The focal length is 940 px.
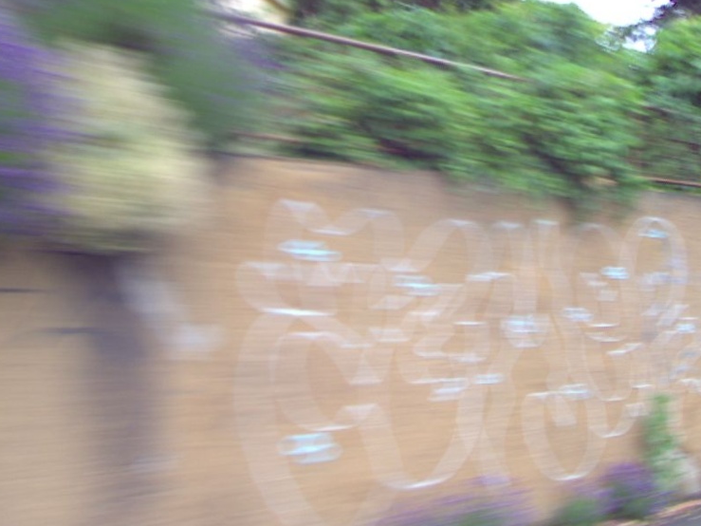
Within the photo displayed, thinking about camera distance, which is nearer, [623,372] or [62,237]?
[62,237]

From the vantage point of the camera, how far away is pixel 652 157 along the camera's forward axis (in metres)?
8.98

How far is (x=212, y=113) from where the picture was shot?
4.24 meters

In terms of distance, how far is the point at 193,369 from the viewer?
4355 millimetres

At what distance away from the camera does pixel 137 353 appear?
4153mm

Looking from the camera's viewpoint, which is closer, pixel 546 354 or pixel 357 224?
pixel 357 224

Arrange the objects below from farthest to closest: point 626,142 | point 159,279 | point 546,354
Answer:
point 626,142
point 546,354
point 159,279

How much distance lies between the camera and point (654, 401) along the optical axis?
23.5ft

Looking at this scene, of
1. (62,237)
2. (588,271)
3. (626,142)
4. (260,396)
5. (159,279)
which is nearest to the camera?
(62,237)

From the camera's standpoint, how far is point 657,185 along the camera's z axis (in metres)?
7.67

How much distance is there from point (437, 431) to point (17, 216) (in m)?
2.89

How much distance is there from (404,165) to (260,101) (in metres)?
1.25

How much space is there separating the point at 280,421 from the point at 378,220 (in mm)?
1309

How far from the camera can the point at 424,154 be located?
228 inches

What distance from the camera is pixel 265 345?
15.4ft

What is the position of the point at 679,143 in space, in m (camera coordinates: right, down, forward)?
(2.86, -0.99, 8.50)

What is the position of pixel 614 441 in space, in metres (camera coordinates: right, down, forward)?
(1.86, 1.23, 6.75)

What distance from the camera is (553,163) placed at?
265 inches

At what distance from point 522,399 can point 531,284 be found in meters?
0.74

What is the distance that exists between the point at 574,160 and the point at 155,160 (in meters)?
3.70

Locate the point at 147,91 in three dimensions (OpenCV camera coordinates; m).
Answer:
(-0.88, -0.71, 4.10)

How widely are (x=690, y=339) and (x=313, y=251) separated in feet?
13.3
